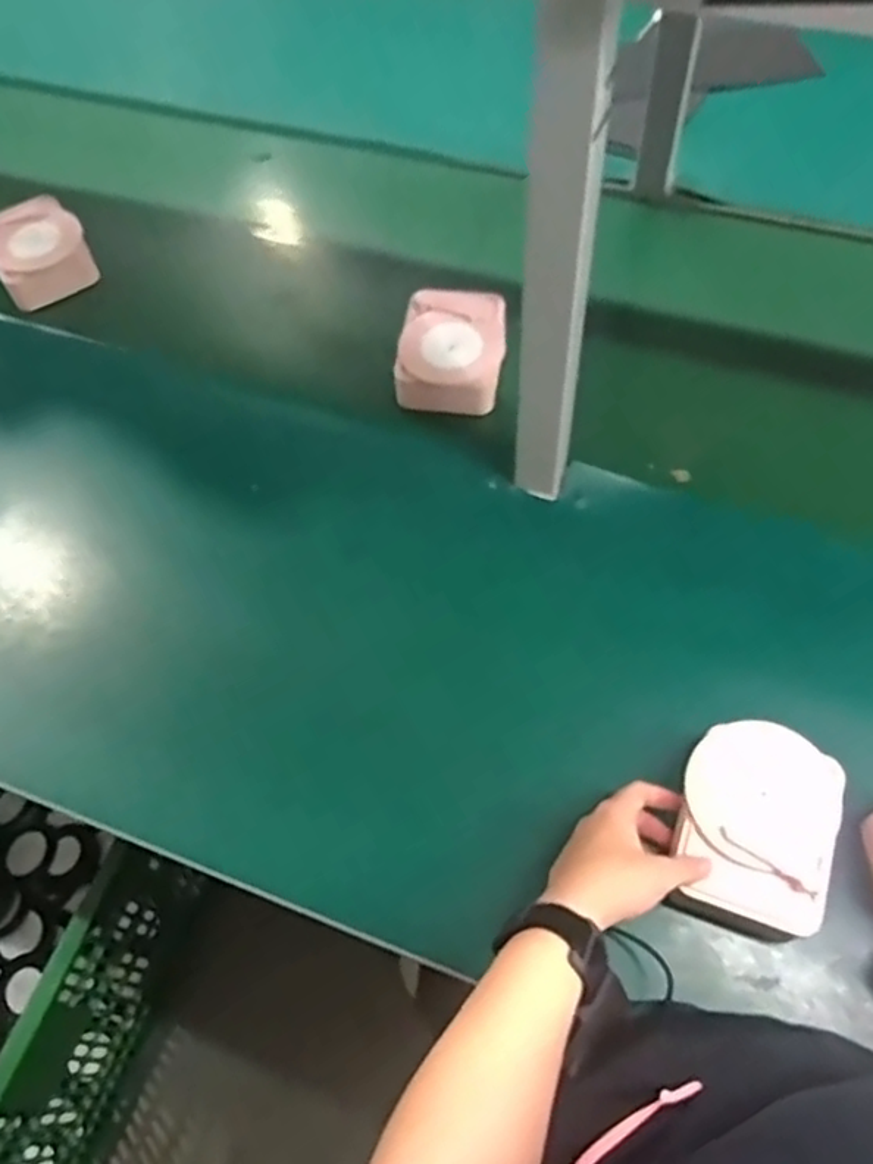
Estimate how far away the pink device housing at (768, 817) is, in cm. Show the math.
Edges: (757, 719), (757, 937)
Real size ≈ 15.2 cm
Apparent size = 937 - 719 = 218 px
Focal length ≈ 850 px
Distance = focal length * real size / apparent size = 850 * 15.2 / 218 = 59.3 cm
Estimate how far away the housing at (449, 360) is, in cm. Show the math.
Edges: (449, 290), (449, 414)
Real size ≈ 12.2 cm
Apparent size = 414 - 290 = 124 px
Distance = focal length * real size / apparent size = 850 * 12.2 / 124 = 83.6 cm
